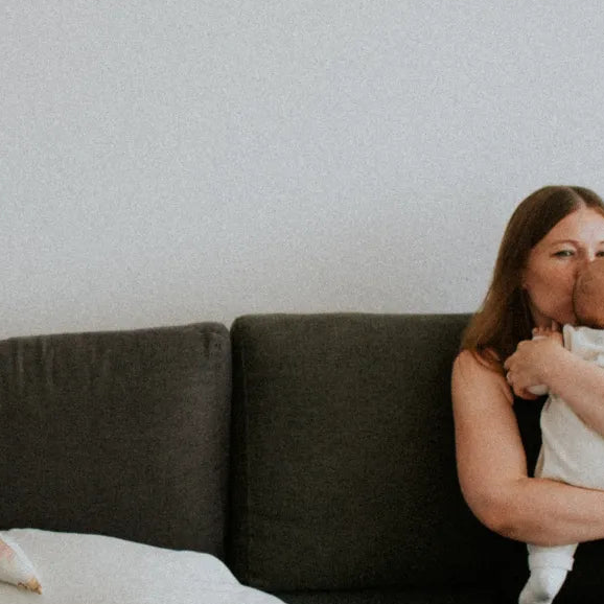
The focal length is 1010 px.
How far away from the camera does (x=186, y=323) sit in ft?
6.74

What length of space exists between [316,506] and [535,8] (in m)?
1.07

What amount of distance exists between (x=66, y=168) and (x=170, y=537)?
2.59 ft

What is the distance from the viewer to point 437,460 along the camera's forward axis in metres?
1.74

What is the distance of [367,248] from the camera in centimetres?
208

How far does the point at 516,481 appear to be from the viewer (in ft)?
4.96

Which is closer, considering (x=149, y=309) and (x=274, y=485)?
(x=274, y=485)

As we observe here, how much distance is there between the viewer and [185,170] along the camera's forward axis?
2064 mm

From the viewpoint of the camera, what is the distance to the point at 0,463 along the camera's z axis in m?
1.73

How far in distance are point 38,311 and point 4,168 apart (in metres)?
0.29

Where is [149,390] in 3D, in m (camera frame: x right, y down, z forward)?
(-0.26, 0.15, 1.75)

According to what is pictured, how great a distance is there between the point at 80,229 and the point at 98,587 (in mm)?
838

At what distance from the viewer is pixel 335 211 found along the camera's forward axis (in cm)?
207

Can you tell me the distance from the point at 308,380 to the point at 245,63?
2.22 feet

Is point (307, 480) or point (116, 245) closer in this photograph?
point (307, 480)

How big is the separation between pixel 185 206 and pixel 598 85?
87cm

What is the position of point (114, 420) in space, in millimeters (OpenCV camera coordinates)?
(-318, 203, 1740)

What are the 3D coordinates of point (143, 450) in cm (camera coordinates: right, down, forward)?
(-27, 25, 173)

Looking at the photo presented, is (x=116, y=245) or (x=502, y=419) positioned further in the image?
(x=116, y=245)

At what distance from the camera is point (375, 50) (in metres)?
2.03

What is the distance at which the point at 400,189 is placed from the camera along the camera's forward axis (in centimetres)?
206
